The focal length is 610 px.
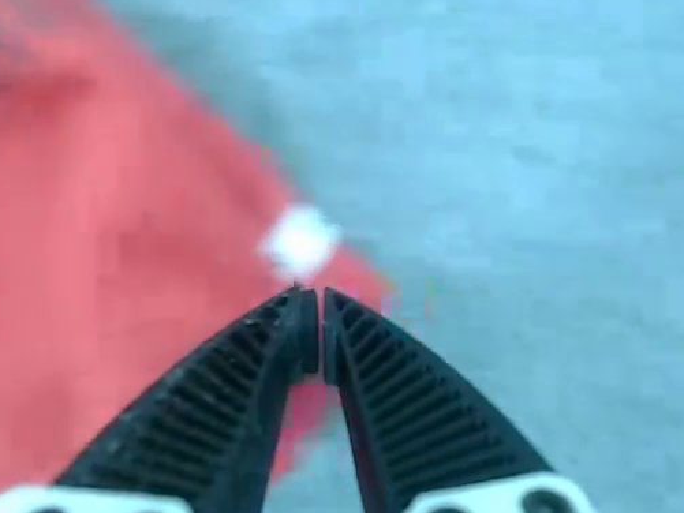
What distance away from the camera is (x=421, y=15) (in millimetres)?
144

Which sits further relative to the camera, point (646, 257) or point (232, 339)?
point (646, 257)

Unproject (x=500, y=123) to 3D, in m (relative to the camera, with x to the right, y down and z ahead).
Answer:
(0.040, -0.034, 0.153)

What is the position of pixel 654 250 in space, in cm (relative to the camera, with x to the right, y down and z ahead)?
(8.7, -0.2, 16.9)

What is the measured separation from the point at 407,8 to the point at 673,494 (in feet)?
0.542

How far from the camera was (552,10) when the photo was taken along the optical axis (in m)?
0.148

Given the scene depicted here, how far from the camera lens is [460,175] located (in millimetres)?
155

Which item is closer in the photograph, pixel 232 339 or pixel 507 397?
pixel 232 339

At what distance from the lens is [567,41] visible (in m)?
0.150

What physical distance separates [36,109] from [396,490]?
0.113 metres

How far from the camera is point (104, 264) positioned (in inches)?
5.81

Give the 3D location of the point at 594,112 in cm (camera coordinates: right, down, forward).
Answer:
(6.6, -3.7, 15.6)

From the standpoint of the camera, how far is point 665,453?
0.609 feet

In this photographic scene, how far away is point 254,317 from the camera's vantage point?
0.124 meters

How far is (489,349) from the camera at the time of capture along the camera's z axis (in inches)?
6.66

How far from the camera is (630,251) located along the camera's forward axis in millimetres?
168

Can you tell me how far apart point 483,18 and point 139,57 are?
0.265ft

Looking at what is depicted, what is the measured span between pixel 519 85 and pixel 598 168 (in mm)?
32

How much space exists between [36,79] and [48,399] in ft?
0.246

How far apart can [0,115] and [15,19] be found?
0.021 m
